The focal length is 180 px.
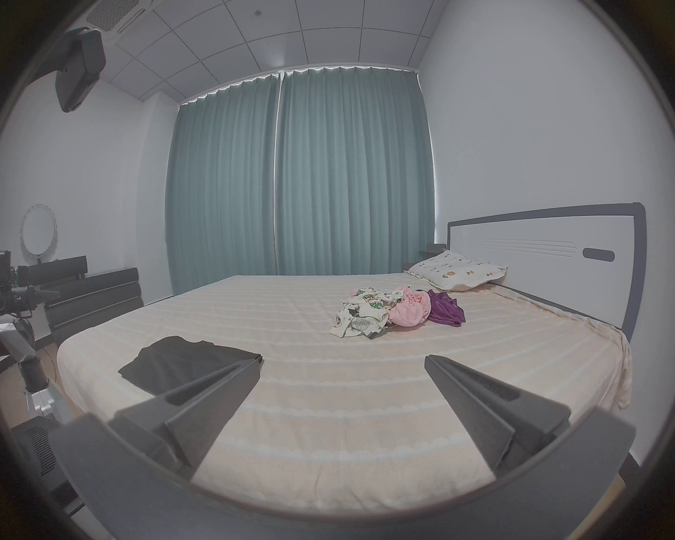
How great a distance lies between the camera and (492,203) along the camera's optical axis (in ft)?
3.03

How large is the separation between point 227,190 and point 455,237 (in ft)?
7.80

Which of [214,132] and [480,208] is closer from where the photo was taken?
[480,208]

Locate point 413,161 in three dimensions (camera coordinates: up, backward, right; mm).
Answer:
(1170, -1684, 815)

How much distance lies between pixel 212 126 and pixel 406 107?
235.8 cm

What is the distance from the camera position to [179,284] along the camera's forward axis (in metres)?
2.01

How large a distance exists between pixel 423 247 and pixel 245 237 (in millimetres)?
1963

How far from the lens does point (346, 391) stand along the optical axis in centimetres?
31.0

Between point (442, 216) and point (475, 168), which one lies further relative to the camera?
point (442, 216)

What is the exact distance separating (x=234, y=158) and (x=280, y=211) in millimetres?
894

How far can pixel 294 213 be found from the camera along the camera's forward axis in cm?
182.1

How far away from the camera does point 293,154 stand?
1.71 m

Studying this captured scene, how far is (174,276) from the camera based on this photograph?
1981 mm

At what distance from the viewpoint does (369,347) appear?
0.46 metres

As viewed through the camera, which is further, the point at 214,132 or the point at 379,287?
the point at 214,132

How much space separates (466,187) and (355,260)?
122.4 cm

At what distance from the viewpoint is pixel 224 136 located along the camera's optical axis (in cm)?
166.7

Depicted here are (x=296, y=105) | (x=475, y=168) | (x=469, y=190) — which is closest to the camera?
(x=475, y=168)

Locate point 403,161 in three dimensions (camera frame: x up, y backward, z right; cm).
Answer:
(115.6, -169.1, 70.7)

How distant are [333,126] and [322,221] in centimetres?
106.9

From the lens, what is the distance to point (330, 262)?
1.89m

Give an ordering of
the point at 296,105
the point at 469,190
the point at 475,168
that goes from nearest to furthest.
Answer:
the point at 475,168 < the point at 469,190 < the point at 296,105

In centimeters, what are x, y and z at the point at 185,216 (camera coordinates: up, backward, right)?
(69.5, -184.6, -193.4)
